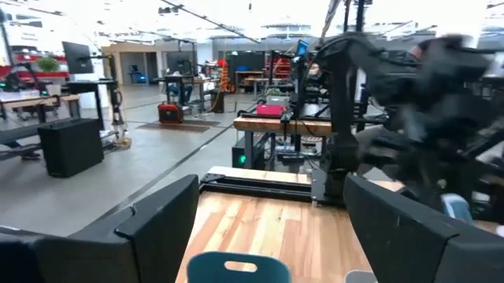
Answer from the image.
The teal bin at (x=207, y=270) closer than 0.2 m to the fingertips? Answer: No
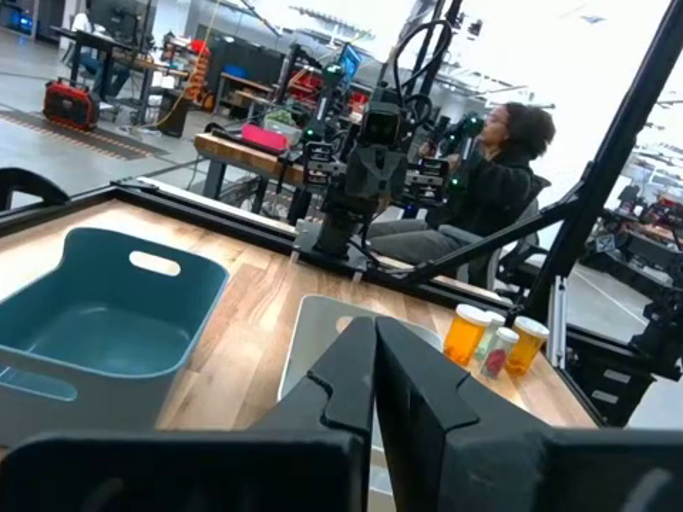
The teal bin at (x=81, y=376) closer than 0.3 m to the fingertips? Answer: Yes
